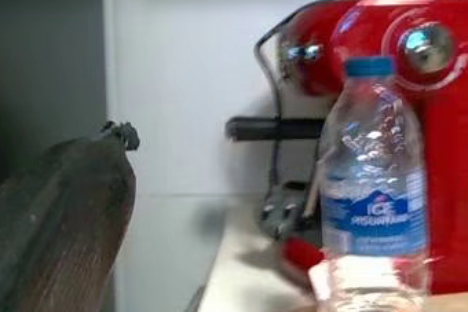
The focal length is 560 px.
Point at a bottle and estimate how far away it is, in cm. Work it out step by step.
Position in the image: (375, 231)
Edges: (323, 239), (426, 234)
Apparent size = √((426 − 323)² + (239 − 234)²) = 103 px
Physical size ≈ 6.0 cm
Distance from the camera = focal length × physical size ÷ apparent size = 560 × 6.0 ÷ 103 = 32.6 cm
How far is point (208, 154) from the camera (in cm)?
73.0
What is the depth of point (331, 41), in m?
0.50
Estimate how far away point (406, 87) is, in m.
0.49
